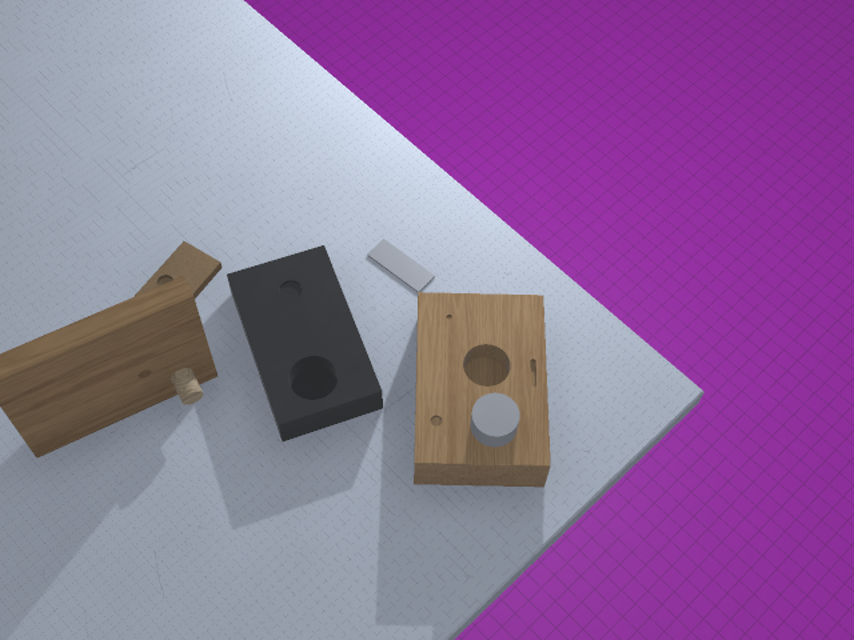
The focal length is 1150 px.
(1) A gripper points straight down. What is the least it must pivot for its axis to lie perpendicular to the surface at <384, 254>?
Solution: 0 degrees
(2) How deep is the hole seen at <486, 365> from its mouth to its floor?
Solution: 2.7 centimetres
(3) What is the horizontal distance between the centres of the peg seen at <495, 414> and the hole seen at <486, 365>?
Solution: 6.1 centimetres
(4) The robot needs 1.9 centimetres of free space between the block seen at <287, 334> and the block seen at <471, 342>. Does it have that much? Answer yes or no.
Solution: yes
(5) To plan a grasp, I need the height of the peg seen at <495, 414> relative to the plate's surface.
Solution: 2.3 centimetres
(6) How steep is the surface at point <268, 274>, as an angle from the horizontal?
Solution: 0 degrees
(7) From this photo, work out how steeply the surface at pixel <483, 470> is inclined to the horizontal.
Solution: 88 degrees
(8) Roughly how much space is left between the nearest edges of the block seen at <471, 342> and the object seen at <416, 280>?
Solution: 2.9 centimetres
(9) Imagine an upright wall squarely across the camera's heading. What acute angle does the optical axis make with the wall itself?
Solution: 30 degrees
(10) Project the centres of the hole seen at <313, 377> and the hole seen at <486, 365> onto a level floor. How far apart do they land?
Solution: 16.0 centimetres
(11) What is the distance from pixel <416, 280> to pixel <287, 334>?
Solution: 15.1 centimetres
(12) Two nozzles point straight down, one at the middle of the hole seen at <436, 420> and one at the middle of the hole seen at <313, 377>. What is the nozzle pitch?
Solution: 12.3 centimetres
